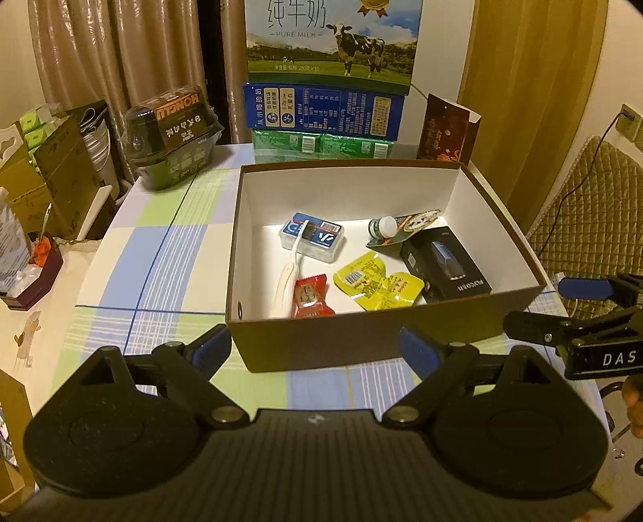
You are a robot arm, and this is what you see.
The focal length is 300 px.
<question>Figure out whether point (292, 318) or point (484, 43) is nearer the camera.</question>
<answer>point (292, 318)</answer>
<question>Figure out whether point (121, 69) or point (442, 243) is nearer the camera.</question>
<answer>point (442, 243)</answer>
<question>Figure out whether point (114, 153) or point (191, 88) is nearer the camera.</question>
<answer>point (191, 88)</answer>
<question>how far away is point (331, 79) from the camera in this shot
Answer in cm.</question>
<answer>38.9 cm</answer>
